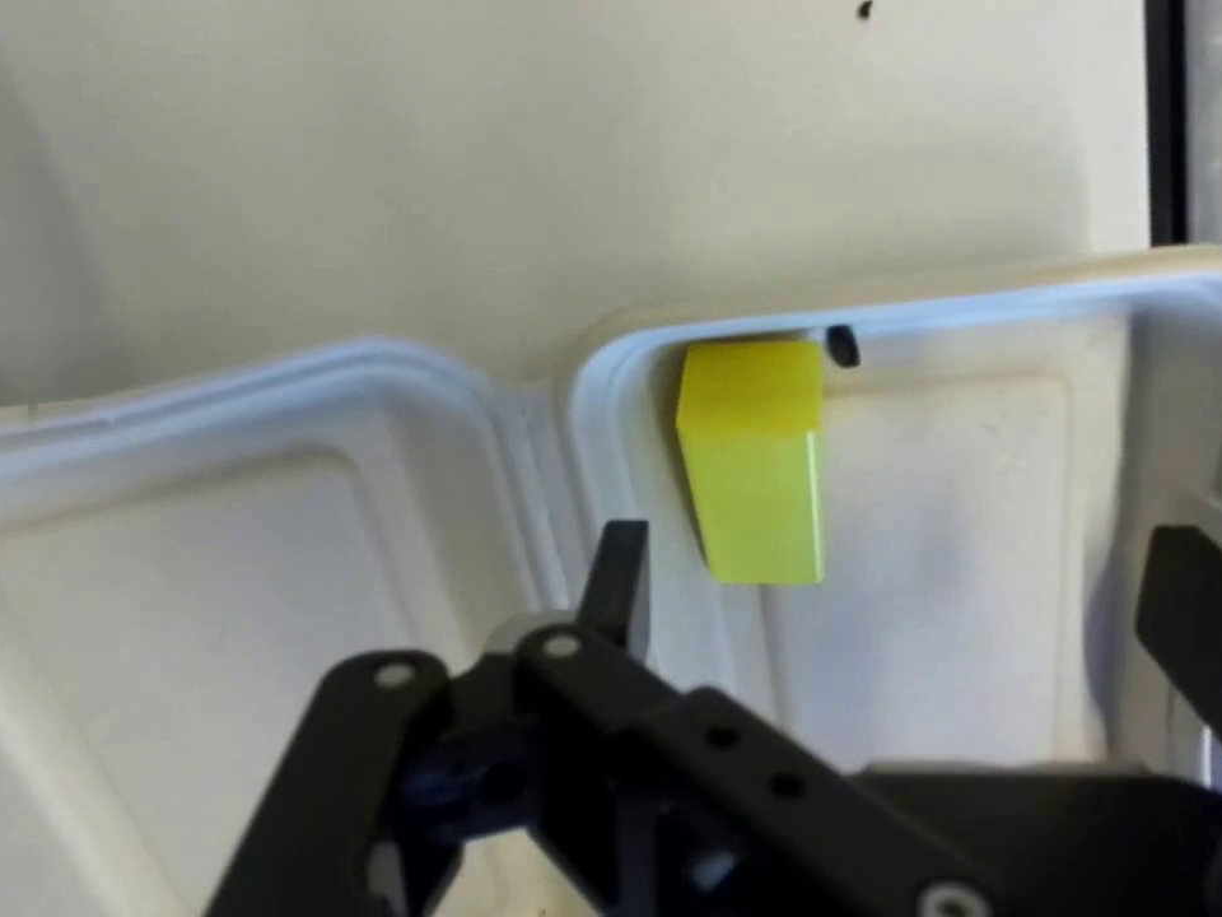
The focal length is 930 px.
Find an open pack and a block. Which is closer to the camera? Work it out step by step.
Open pack: pixel (951, 508), depth ≈ 22.6 cm
Block: pixel (760, 464), depth ≈ 19.7 cm
Comparison: 19.7 < 22.6
Closer to the camera: block
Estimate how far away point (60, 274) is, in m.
0.245
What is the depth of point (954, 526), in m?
0.229
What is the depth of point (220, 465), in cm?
21.5
